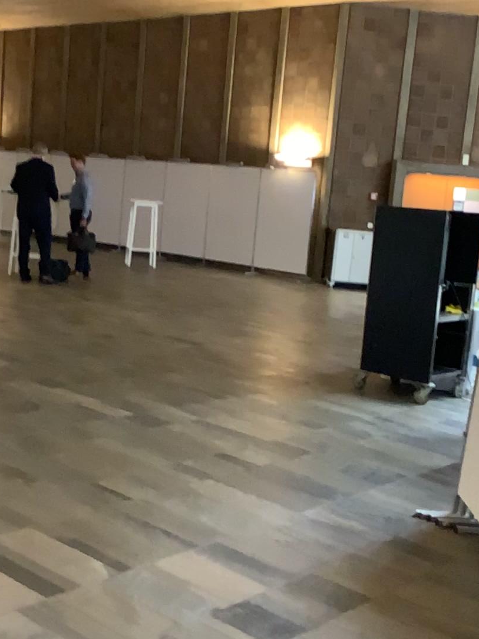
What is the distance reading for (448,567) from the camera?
4090 mm

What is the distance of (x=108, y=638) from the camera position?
125 inches

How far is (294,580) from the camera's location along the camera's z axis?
3792 mm

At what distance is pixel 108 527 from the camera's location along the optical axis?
13.7 feet

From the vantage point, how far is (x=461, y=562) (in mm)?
4160

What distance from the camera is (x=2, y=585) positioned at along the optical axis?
3.48m
